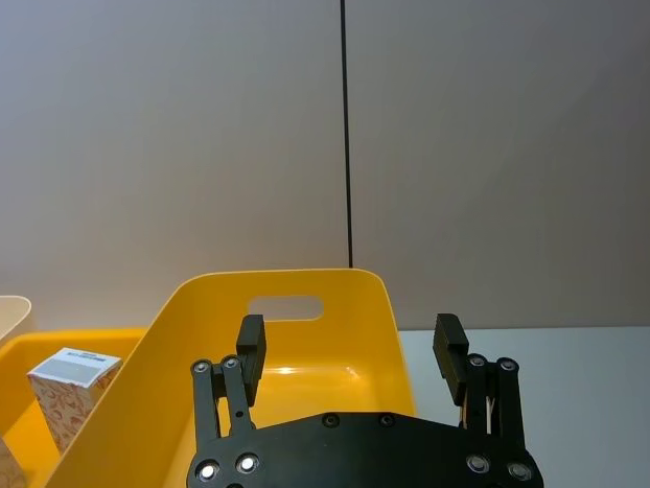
In this image, the depth of the spot at pixel (366, 137) is roughly 41.7 cm.
In this image, the depth of the spot at pixel (464, 282) is roughly 48.3 cm.
In this image, the depth of the spot at pixel (559, 412) is roughly 38.4 cm.
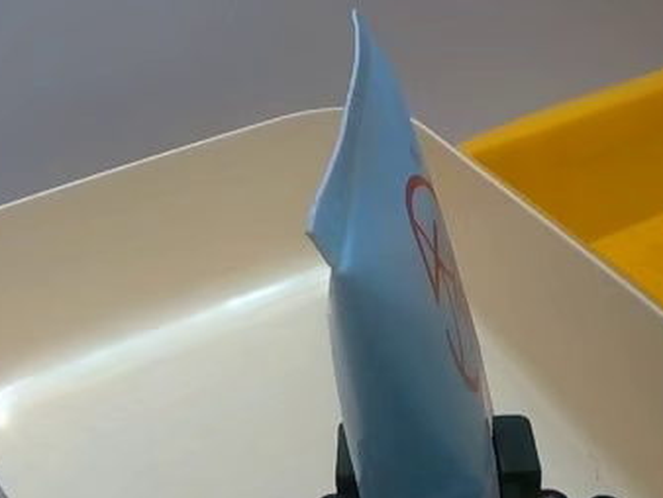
In this image, the depth of the spot at pixel (275, 428) is roughly 30.3 cm.
In this image, the depth of the spot at pixel (505, 44) is roughly 41.4 cm.
In this image, the depth of the spot at pixel (297, 195) is roughly 36.2 cm.
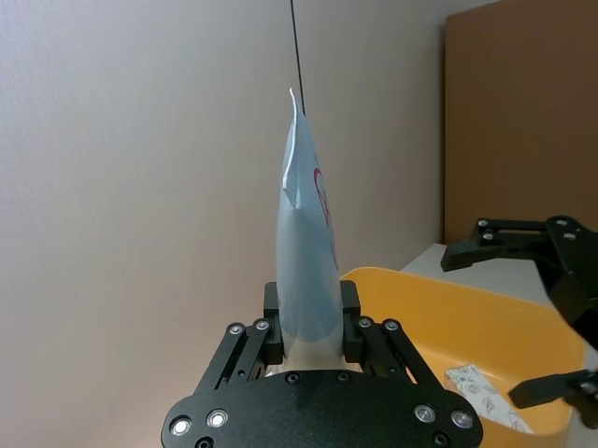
In this image, the depth of the spot at pixel (296, 46) is roughly 50.3 cm.
In this image, the depth of the spot at pixel (505, 264) is roughly 78.3 cm.
In this image, the depth of the spot at pixel (561, 250) is roughly 19.7 cm.
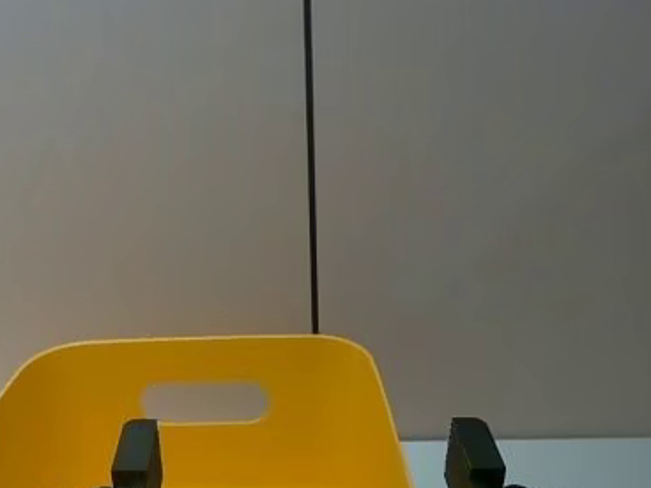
In this image, the depth of the spot at pixel (255, 152) is roughly 42.8 cm.
In this image, the depth of the spot at pixel (161, 191) is roughly 43.5 cm.
In this image, the depth of the spot at pixel (425, 216) is roughly 44.6 cm.
